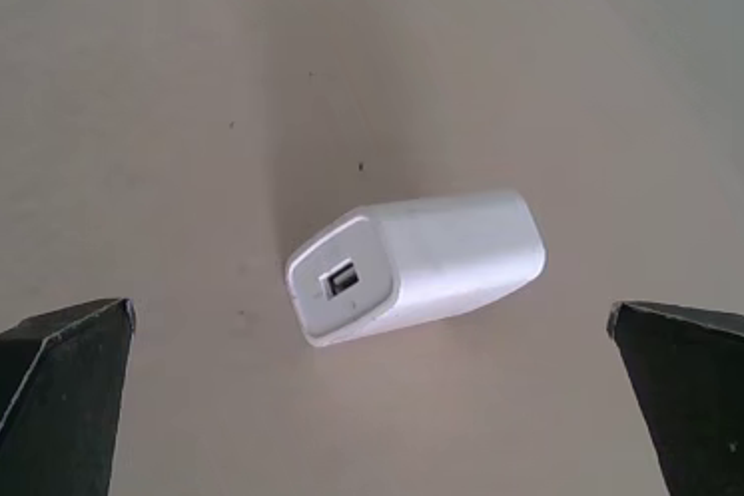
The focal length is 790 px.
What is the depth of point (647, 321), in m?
0.095
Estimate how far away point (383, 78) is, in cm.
25.7
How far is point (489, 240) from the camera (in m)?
0.181
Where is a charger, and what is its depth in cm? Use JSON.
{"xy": [417, 263], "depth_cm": 16.6}
